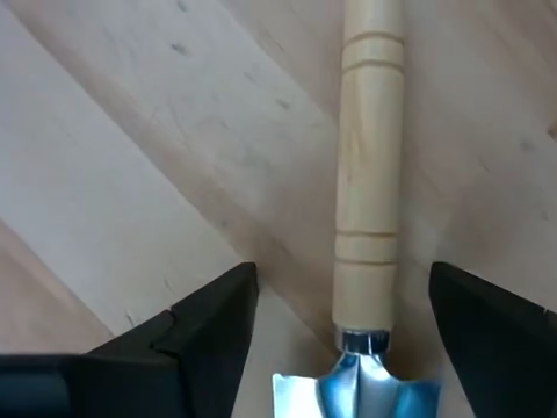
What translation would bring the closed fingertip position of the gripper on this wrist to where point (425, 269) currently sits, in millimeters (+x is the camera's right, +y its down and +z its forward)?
(21, -3, -8)

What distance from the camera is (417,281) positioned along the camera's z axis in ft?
0.328

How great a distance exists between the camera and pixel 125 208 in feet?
0.344

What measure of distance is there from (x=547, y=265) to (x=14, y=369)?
0.116 meters

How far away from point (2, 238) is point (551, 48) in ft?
0.516

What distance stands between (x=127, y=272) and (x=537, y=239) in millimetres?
113

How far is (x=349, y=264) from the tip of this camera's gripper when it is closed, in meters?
0.020

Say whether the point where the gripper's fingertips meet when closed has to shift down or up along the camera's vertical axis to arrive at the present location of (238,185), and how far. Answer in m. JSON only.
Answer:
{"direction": "up", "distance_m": 0.026}

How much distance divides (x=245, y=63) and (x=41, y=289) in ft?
0.271

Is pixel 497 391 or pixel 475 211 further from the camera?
pixel 475 211

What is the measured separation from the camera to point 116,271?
4.16 inches

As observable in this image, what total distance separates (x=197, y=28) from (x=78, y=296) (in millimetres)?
79

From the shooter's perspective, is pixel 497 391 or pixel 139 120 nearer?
pixel 497 391

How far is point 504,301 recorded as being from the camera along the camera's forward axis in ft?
0.245

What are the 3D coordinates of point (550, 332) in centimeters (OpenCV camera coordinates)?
(4.8, 2.2, 6.1)

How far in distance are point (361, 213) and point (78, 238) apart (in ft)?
0.250

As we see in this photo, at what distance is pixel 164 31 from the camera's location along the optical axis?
102 millimetres

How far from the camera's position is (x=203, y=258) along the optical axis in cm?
10.4

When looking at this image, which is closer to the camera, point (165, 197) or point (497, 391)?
point (497, 391)

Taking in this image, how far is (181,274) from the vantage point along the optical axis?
104mm

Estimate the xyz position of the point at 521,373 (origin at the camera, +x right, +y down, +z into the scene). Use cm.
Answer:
(4.4, 3.0, 6.4)

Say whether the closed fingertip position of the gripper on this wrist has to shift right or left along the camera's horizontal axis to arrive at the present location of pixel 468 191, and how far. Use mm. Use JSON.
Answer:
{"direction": "right", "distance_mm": 32}

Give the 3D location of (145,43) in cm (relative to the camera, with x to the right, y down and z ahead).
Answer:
(-3.5, -4.4, 10.3)

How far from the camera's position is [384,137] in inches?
3.37

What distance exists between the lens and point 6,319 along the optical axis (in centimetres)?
10.8
